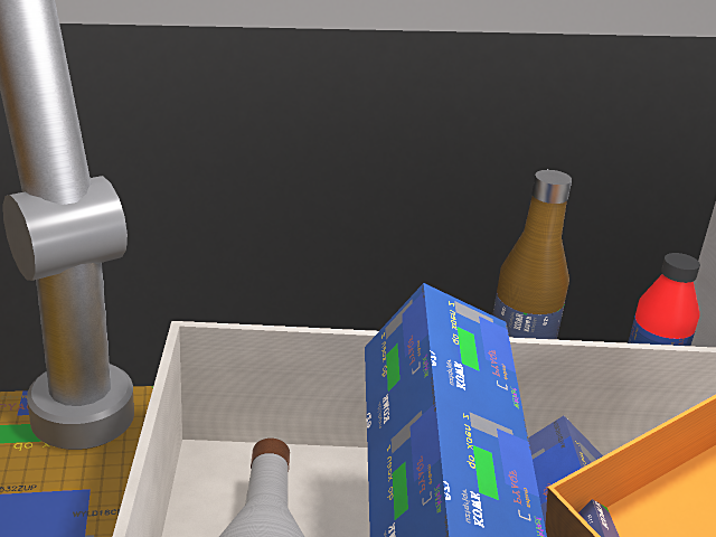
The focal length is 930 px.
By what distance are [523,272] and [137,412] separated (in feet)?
1.190

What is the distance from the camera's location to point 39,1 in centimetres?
66.5

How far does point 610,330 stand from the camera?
102.30 inches

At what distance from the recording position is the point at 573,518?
0.582m

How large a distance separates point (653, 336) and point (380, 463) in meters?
0.354

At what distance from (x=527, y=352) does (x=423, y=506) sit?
266 millimetres

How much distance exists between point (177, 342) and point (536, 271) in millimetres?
305

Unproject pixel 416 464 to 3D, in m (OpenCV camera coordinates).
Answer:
(0.035, 0.116, 0.551)

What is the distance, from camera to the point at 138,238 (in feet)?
9.373

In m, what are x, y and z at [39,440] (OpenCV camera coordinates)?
(-0.272, 0.147, 0.791)

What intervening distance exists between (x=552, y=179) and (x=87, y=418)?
43.2cm

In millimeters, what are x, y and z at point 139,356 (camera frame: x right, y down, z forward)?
(-549, 221, 2332)

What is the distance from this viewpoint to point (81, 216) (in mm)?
698

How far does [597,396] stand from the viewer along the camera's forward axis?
78.8cm

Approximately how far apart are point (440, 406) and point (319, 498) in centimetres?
23.1

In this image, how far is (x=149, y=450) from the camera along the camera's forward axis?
2.045 feet

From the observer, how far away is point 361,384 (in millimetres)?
776

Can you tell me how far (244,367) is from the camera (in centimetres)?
76.5
